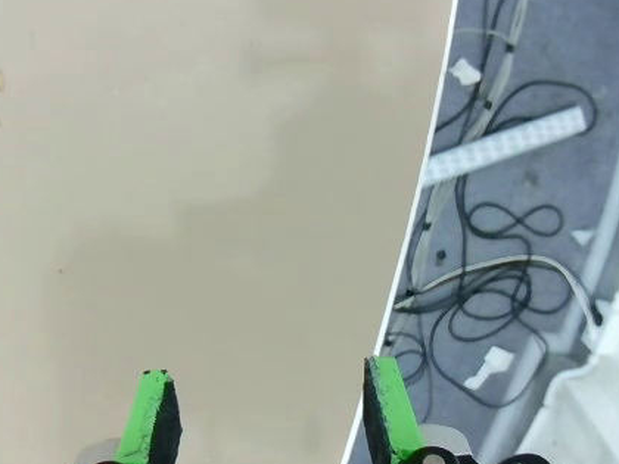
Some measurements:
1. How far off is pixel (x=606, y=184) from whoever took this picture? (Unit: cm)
Maybe 125.2 centimeters.
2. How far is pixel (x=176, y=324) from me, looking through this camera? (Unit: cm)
I'd estimate 30.1 centimeters.
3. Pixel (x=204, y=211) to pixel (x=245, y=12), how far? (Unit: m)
Somewhere around 0.105 meters.
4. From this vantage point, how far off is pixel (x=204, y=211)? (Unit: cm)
The camera is 27.8 centimeters from pixel (x=204, y=211).
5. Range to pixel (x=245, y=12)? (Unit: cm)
It's roughly 24.5 centimeters from the lens.
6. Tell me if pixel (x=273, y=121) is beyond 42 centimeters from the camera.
no
